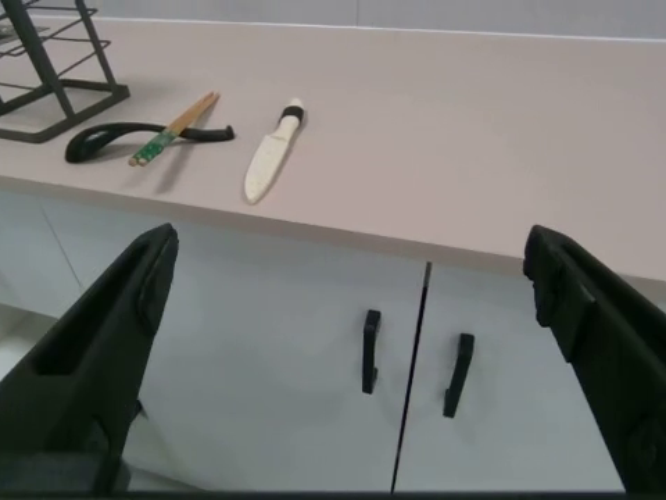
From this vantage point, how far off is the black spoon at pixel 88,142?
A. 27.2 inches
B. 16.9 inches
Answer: B. 16.9 inches
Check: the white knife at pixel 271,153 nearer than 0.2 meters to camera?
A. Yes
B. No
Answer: B. No
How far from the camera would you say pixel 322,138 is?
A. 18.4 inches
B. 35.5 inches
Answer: A. 18.4 inches
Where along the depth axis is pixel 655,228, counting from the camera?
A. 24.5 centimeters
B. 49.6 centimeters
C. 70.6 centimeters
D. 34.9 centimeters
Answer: D. 34.9 centimeters
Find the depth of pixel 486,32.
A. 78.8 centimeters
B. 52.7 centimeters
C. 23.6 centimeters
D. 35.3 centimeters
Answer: A. 78.8 centimeters
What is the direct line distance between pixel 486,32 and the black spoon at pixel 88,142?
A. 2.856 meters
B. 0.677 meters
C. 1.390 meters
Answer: B. 0.677 meters
